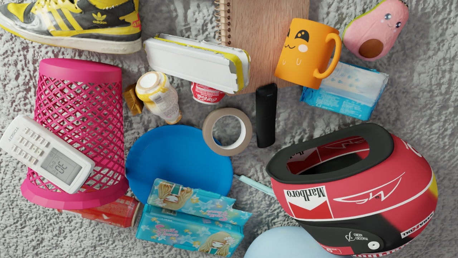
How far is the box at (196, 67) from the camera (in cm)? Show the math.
Edge pixels: (145, 51), (249, 75)
Physical size ≈ 17.7 cm
Apparent size = √((249 − 145)² + (75 − 51)²) = 107 px
Focal length ≈ 330 px
Distance = focal length × physical size ÷ apparent size = 330 × 17.7 ÷ 107 = 54.6 cm
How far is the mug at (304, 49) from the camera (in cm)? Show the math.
Edge pixels: (321, 23), (300, 85)
Physical size ≈ 10.5 cm
Apparent size = √((321 − 300)² + (85 − 23)²) = 65 px
Distance = focal length × physical size ÷ apparent size = 330 × 10.5 ÷ 65 = 53.3 cm
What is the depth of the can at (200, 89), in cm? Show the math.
Edge pixels: (204, 39), (211, 104)
Physical size ≈ 11.8 cm
Apparent size = √((211 − 204)² + (104 − 39)²) = 65 px
Distance = focal length × physical size ÷ apparent size = 330 × 11.8 ÷ 65 = 59.9 cm
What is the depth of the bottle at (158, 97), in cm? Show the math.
Edge pixels: (142, 74), (180, 119)
Physical size ≈ 10.7 cm
Apparent size = √((180 − 142)² + (119 − 74)²) = 59 px
Distance = focal length × physical size ÷ apparent size = 330 × 10.7 ÷ 59 = 59.8 cm
